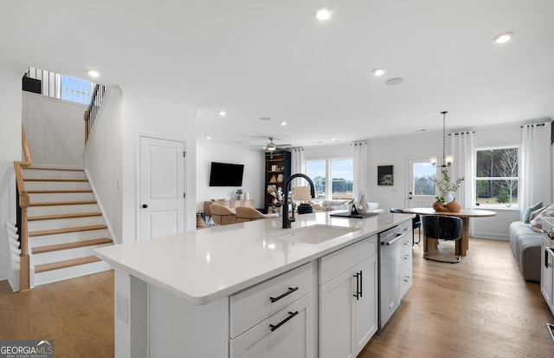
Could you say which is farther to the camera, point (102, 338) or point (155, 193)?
point (155, 193)

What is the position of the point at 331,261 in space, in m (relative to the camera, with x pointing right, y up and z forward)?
(0.29, -0.44, 1.44)

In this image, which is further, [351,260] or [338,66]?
[338,66]

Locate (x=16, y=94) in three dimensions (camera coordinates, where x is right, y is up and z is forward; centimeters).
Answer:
(-338, 109, 350)

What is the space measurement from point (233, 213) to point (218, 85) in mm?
3010

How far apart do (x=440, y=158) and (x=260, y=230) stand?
646 cm

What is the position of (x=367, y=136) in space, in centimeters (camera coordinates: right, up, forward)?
(254, 119, 757)

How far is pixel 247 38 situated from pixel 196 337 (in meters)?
2.42

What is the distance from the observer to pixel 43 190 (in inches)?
181

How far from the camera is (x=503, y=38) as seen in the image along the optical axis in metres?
2.47

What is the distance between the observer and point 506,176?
609cm

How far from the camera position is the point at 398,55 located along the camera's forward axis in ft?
9.29

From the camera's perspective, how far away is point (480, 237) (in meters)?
6.22

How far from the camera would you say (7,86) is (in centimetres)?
341

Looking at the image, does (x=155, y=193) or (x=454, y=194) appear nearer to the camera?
(x=155, y=193)

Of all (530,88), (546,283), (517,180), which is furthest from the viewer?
(517,180)

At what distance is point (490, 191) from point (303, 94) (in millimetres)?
5293

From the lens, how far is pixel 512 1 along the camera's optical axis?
1982mm

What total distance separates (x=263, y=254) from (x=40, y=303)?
2.84m

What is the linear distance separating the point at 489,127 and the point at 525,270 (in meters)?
4.03

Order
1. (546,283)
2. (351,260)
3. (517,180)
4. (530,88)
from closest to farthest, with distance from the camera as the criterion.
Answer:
(351,260) → (546,283) → (530,88) → (517,180)

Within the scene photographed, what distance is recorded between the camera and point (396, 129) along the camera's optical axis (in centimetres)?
659

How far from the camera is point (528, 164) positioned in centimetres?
557
